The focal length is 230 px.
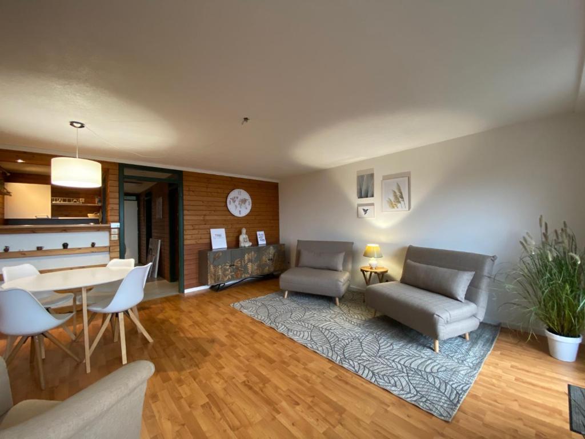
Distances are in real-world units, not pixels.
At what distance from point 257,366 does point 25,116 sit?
306 cm

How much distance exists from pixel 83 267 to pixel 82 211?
7.20ft

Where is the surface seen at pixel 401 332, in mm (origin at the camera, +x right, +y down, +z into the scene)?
(1213, 1264, 2578)

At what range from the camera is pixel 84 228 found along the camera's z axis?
3.36 meters

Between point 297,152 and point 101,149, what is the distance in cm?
263

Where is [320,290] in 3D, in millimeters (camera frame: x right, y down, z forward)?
(417, 1070, 3480)

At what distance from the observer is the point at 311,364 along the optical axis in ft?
6.82

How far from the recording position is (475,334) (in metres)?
2.54

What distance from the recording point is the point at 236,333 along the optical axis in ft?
8.73

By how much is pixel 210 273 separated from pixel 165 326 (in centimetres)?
131

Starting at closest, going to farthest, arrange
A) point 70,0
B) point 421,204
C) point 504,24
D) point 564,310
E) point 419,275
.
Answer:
1. point 70,0
2. point 504,24
3. point 564,310
4. point 419,275
5. point 421,204

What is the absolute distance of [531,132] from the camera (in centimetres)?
248

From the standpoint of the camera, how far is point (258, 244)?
5129mm

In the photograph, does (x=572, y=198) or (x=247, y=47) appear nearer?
(x=247, y=47)

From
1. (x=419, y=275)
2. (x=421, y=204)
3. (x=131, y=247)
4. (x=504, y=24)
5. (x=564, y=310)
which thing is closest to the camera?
(x=504, y=24)

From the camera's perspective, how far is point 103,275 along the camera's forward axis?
91.0 inches

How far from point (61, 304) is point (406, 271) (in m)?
3.92

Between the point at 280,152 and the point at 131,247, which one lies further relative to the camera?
the point at 131,247

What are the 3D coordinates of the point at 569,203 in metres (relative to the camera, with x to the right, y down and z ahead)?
(2.75, -0.16, 2.30)

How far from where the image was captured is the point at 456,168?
9.77 ft

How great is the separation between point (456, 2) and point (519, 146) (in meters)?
2.27

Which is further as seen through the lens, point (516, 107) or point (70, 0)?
point (516, 107)

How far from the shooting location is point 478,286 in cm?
246
